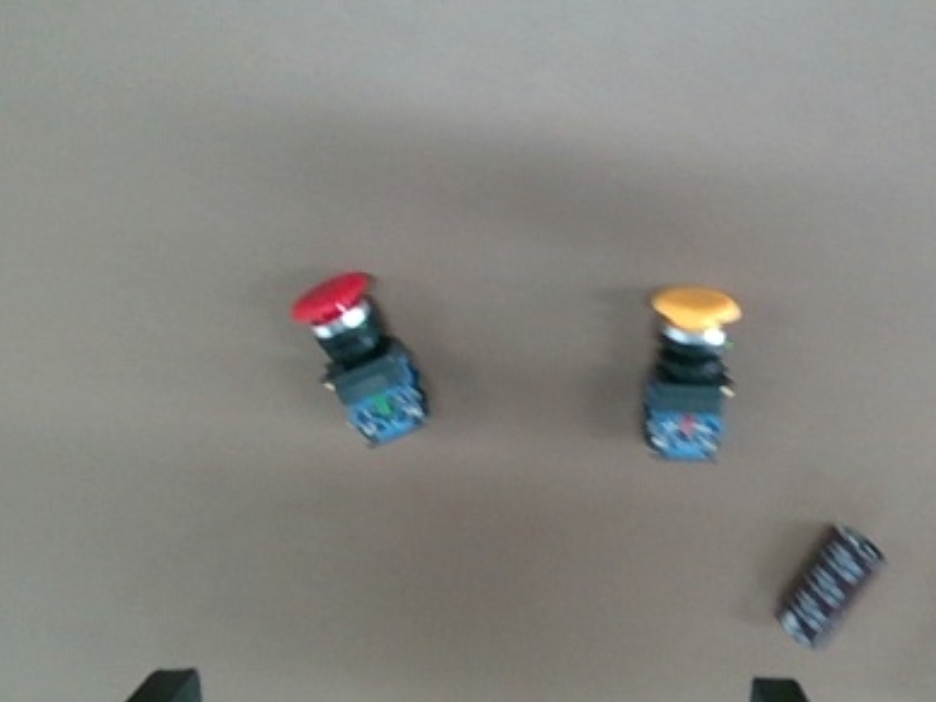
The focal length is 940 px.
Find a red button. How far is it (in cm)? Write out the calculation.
Position in the image: (343, 290)
Edges: (295, 320), (370, 277)
Apparent span = sqrt((370 - 295)**2 + (320 - 277)**2) = 86 px
Actual span ~ 4.0 cm
Distance from the camera = focal length * actual span / apparent span = 940 * 4.0 / 86 = 43.7 cm
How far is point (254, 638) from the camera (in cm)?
51.9
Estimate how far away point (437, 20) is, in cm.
41.4
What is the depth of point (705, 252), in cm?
45.2
